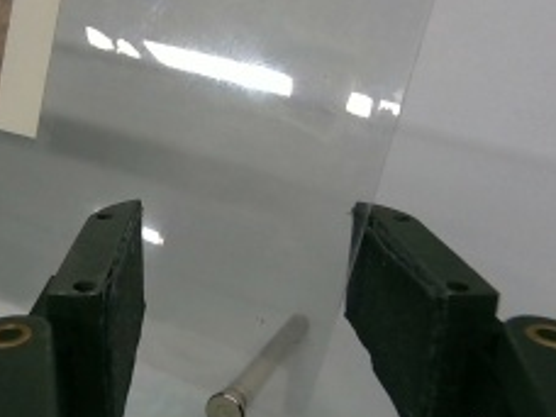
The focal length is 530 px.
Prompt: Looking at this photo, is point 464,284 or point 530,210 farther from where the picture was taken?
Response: point 530,210

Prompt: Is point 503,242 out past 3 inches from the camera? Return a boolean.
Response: true

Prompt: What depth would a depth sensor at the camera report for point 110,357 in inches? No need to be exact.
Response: 3

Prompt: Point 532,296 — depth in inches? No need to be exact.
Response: 7

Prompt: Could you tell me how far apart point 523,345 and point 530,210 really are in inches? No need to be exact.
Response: 5

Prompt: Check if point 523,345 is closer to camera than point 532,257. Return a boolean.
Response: true

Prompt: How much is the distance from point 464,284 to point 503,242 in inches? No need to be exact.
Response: 4

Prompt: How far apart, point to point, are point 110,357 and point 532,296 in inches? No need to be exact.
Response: 6

